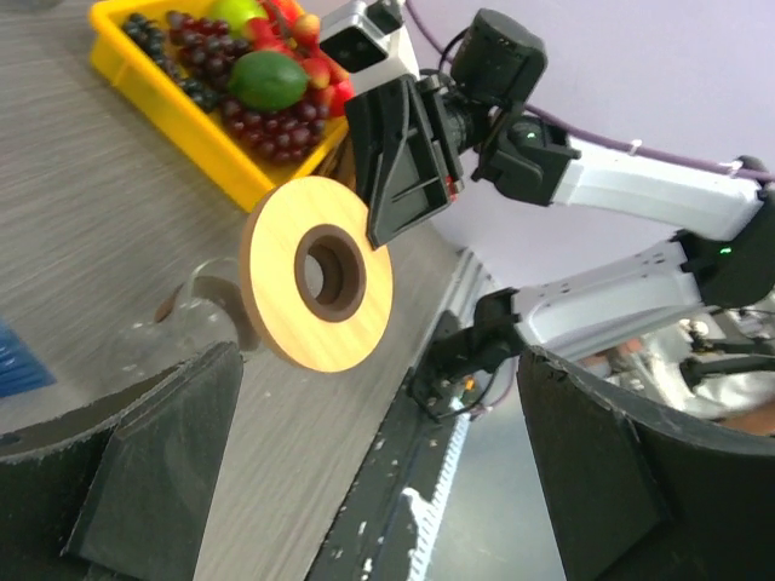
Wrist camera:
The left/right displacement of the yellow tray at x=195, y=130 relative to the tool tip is 19 cm to the left.
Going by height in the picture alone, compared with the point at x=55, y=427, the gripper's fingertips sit higher.
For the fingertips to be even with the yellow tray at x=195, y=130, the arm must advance 36 cm.
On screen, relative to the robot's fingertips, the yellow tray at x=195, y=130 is higher.
